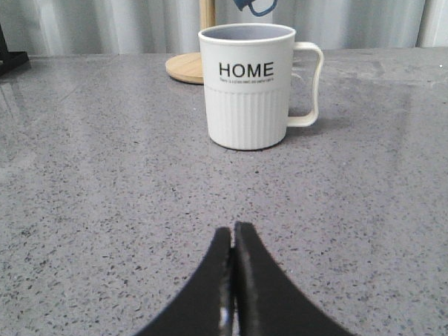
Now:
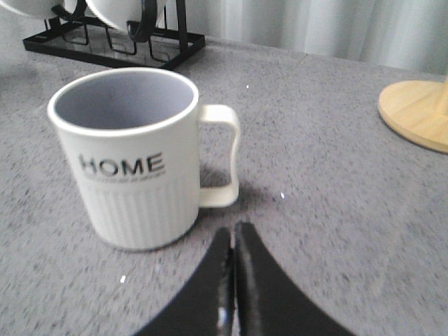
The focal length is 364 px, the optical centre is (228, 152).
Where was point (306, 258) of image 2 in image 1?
[109, 142]
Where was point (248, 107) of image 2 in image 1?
[68, 86]
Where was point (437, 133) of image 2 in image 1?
[202, 73]
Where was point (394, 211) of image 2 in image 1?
[171, 113]
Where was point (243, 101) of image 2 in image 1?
[65, 84]
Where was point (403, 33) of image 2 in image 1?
[186, 28]
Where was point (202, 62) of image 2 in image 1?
[27, 69]
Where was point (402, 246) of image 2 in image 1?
[173, 125]
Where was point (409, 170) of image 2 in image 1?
[184, 95]
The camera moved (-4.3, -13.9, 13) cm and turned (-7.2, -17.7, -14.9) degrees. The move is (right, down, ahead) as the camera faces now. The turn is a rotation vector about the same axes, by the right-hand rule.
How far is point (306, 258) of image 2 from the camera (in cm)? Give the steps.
Same point in image 1: (109, 142)
Lens distortion: small
Without the rotation = (109, 142) rotated by (7.2, 17.7, 14.9) degrees = (236, 82)
Parallax in y = 82 − 258 = -176 px
Pixels from centre = 82 − 152 = -70 px
Depth = (focal length × move down − pixels from centre × move ahead) ÷ parallax = (364 × (-13.9) − (-70) × 13) ÷ (-176) = (-5059.6 − (-910)) ÷ (-176) = -4149.6 ÷ (-176) = 23.6 cm
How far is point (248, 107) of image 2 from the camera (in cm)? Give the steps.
Same point in image 1: (68, 86)
Lens distortion: small
Without the rotation = (68, 86) rotated by (7.2, 17.7, 14.9) degrees = (212, 21)
Parallax in y = 21 − 107 = -86 px
Pixels from centre = 21 − 152 = -131 px
Depth = (focal length × move down − pixels from centre × move ahead) ÷ parallax = (364 × (-13.9) − (-131) × 13) ÷ (-86) = (-5059.6 − (-1703)) ÷ (-86) = -3356.6 ÷ (-86) = 39.0 cm
